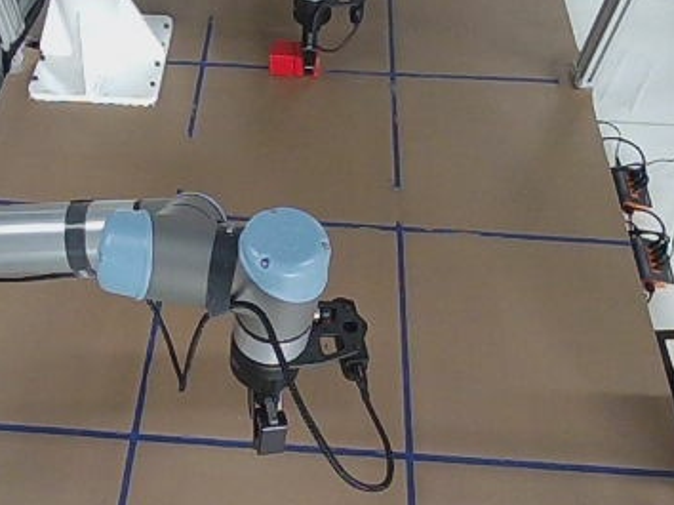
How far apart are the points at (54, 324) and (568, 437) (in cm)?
80.2
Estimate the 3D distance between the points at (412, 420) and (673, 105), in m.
1.036
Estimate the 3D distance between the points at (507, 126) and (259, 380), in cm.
91.4
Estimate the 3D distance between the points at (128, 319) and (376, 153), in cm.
56.1
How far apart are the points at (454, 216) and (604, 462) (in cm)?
46.3
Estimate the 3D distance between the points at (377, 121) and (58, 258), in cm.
83.7
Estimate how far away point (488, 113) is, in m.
1.403
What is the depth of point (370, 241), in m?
1.224
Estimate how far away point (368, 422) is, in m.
1.040
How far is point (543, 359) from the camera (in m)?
1.095
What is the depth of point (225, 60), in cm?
149.1
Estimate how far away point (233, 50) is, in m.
1.506
